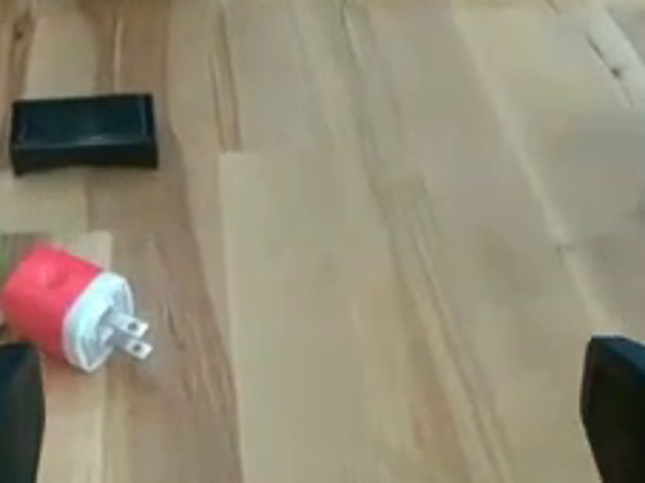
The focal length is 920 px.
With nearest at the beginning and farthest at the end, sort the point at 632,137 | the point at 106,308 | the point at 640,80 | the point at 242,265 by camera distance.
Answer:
the point at 106,308, the point at 242,265, the point at 632,137, the point at 640,80

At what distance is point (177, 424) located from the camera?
298 millimetres

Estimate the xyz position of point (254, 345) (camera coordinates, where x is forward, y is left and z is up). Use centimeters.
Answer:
(32.5, 2.5, -3.6)

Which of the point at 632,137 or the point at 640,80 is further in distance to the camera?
the point at 640,80

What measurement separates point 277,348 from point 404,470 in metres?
0.06

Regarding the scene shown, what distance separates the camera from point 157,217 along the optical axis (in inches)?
14.44

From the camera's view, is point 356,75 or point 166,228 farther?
point 356,75

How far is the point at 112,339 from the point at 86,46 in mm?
199

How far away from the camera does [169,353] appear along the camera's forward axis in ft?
1.04

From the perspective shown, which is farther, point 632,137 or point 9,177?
point 632,137

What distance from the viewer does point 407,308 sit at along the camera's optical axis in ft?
1.13

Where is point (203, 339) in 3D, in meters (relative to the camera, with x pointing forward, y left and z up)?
(0.324, 0.043, -0.035)

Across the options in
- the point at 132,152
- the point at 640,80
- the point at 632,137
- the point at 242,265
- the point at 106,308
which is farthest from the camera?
the point at 640,80

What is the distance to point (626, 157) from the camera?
42.1 centimetres

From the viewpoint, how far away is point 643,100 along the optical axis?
0.46m

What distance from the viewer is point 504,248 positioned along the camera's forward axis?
0.37 m

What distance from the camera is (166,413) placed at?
0.30 meters

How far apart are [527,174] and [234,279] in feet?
0.47

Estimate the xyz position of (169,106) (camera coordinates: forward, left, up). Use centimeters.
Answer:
(42.1, 7.1, 6.3)

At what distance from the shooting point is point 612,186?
0.41 m

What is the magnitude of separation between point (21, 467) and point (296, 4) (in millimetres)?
429

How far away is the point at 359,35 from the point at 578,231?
162 millimetres

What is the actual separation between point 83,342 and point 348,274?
0.349 ft
